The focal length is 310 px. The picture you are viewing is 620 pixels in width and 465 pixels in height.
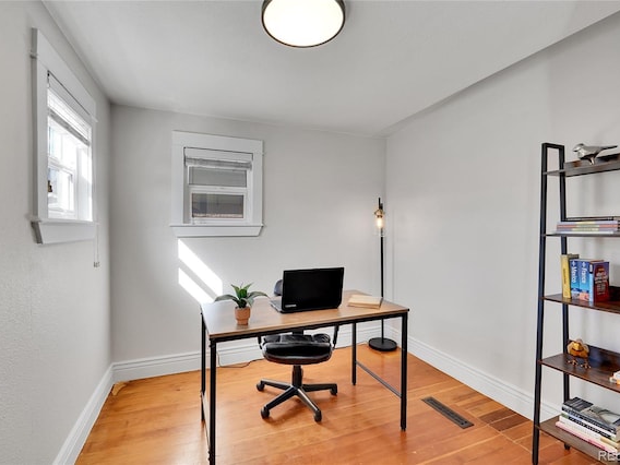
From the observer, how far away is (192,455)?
186cm

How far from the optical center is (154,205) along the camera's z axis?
113 inches

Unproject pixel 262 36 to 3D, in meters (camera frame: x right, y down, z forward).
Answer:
(-0.27, -1.12, 1.77)

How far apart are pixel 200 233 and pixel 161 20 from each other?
1.77m

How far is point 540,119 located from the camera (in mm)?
2063

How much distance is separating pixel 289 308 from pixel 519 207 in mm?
1812

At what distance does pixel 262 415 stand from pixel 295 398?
0.33m

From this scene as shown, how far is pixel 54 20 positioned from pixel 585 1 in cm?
271

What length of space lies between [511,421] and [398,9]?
2.69 m

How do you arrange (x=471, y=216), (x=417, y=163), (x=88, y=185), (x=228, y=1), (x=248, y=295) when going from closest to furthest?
1. (x=228, y=1)
2. (x=248, y=295)
3. (x=88, y=185)
4. (x=471, y=216)
5. (x=417, y=163)

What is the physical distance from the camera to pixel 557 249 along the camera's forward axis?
1966 mm

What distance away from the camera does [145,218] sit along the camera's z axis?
112 inches

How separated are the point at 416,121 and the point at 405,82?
3.36 feet

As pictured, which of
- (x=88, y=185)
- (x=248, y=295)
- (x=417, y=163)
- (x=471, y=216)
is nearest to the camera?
(x=248, y=295)

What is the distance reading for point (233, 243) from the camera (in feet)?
10.3

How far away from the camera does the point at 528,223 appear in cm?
214

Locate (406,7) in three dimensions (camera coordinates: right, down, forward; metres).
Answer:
(0.48, -1.12, 1.51)

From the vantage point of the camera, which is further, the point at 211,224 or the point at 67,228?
the point at 211,224

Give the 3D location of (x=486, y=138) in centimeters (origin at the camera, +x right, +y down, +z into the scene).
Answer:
(144, -77, 246)

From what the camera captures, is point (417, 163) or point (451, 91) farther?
point (417, 163)

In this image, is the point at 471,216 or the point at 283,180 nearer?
the point at 471,216

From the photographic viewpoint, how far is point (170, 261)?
294 centimetres

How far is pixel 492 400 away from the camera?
236cm
